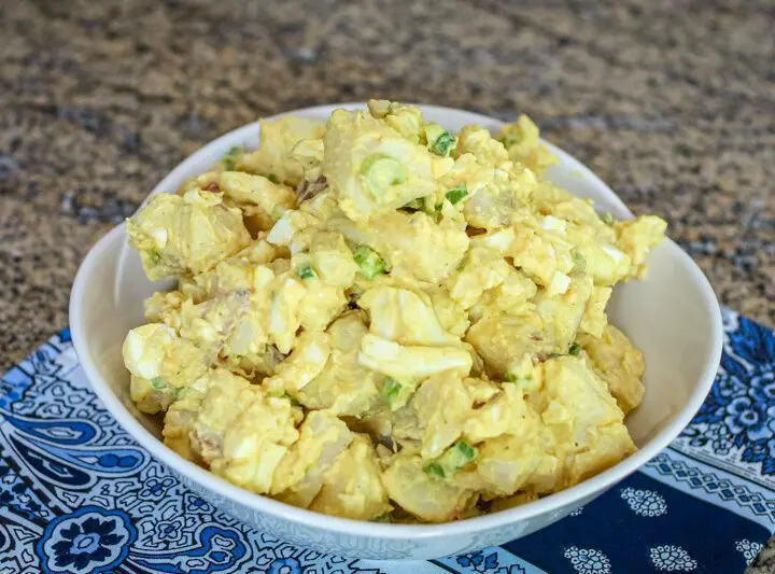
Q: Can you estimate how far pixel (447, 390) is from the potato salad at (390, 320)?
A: It comes to 24 mm.
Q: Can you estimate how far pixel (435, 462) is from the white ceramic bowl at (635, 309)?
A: It comes to 105 mm.
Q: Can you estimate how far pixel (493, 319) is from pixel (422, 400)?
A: It comes to 34 mm.
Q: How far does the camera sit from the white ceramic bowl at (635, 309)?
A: It's about 427 mm away.
